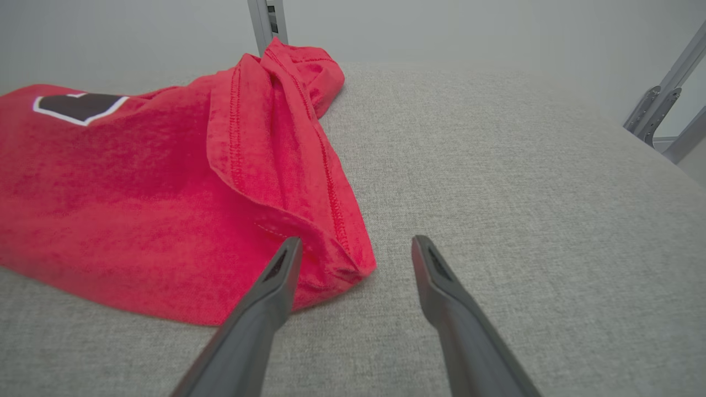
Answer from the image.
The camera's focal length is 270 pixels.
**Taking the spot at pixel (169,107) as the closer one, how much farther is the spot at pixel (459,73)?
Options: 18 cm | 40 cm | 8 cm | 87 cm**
18 cm

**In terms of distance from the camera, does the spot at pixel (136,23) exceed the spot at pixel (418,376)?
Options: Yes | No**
Yes

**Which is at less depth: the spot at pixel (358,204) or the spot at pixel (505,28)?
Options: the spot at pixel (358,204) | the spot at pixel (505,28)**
the spot at pixel (358,204)

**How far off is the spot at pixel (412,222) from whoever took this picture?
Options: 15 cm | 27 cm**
15 cm

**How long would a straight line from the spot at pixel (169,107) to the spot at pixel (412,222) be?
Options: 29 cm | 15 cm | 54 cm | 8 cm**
15 cm

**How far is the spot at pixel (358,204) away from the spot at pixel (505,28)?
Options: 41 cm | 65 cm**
65 cm

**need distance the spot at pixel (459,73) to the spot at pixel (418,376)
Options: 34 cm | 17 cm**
34 cm

